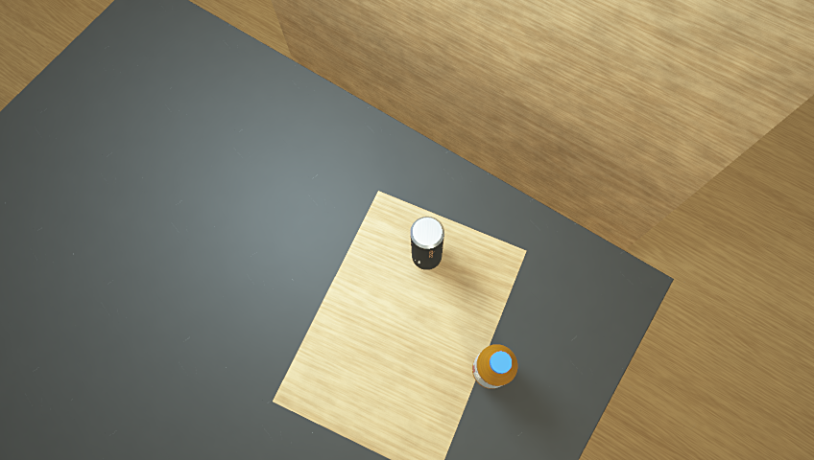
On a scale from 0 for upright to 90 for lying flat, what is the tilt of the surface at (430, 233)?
90°
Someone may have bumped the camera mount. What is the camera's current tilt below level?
71°
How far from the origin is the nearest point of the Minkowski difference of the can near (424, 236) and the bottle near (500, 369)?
6 in
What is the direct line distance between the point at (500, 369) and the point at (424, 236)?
9 in
